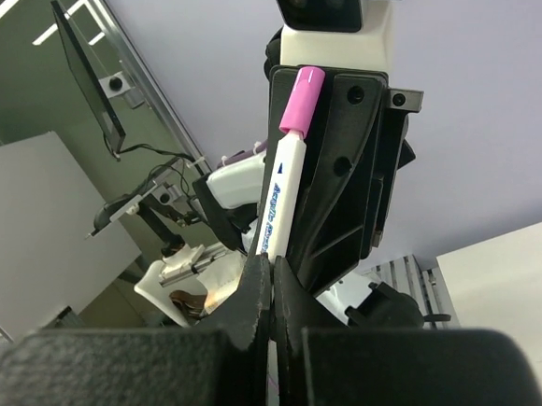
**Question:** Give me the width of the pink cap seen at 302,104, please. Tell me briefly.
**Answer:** The estimated width of the pink cap seen at 302,104 is 0.5 inches.

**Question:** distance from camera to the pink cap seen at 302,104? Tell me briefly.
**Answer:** Looking through the camera, the pink cap seen at 302,104 is about 6.4 inches away.

